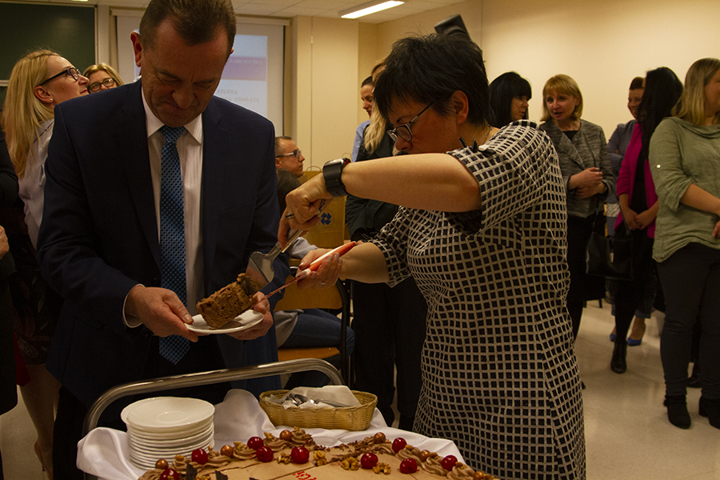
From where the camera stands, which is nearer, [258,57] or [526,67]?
[526,67]

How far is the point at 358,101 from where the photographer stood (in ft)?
33.6

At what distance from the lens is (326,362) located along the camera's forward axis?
149 centimetres

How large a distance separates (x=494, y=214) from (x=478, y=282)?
9.6 inches

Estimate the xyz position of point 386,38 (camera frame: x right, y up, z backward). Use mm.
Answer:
(459, 3456, -10125)

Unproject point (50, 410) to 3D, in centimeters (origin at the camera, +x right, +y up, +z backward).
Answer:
(-144, -79, -275)

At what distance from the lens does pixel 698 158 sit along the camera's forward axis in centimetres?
320

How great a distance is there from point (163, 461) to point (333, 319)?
6.58ft

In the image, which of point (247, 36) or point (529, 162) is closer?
point (529, 162)

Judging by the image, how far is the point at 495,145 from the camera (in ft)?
3.64

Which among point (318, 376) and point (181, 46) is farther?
point (318, 376)

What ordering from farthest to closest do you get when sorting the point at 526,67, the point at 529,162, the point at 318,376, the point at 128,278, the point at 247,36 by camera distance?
the point at 247,36 > the point at 526,67 > the point at 318,376 > the point at 128,278 > the point at 529,162

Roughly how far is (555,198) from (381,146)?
1855mm

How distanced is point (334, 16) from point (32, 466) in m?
8.09

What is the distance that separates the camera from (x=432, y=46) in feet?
4.19

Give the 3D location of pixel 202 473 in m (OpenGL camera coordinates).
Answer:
(-0.29, -0.44, -1.10)

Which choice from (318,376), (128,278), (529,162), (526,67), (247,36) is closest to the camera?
(529,162)

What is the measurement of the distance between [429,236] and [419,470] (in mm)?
502

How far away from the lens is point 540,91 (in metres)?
7.53

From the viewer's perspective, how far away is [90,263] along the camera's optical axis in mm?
1343

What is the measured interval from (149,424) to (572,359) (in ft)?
3.02

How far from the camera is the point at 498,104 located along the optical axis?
3424 mm

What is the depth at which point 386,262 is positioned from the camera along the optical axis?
154cm
